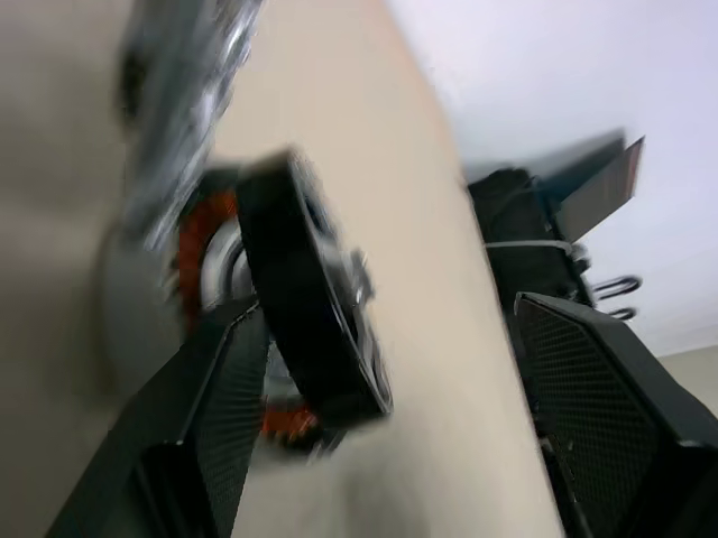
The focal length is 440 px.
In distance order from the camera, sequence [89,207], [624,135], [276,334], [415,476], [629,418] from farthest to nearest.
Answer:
[624,135]
[415,476]
[89,207]
[276,334]
[629,418]

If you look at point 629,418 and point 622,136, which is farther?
point 622,136

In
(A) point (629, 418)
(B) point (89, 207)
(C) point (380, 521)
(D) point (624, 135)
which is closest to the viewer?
(A) point (629, 418)

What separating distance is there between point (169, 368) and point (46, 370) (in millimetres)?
40

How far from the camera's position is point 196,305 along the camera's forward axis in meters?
0.11

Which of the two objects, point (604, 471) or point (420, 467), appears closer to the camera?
point (604, 471)

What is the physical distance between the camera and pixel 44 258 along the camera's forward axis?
9.5 cm

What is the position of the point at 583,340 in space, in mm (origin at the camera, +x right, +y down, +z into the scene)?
(38, 12, 74)

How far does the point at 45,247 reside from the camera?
9.6 centimetres

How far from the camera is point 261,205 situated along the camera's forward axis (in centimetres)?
8.4

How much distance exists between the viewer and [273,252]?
0.270ft

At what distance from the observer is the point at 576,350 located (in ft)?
0.25

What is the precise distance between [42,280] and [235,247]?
4.5 centimetres

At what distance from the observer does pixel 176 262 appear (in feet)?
0.37

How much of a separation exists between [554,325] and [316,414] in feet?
0.17

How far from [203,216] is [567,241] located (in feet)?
2.75

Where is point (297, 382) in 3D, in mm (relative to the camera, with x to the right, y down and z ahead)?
(-12, 22, 87)

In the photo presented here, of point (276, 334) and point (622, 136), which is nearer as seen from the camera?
point (276, 334)

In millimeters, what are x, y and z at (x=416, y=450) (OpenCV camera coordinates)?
(33, 102, 250)

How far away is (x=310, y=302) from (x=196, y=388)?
0.03 m

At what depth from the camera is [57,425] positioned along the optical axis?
8.7 cm

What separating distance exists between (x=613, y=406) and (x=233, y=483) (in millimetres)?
62

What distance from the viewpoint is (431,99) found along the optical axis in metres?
0.73
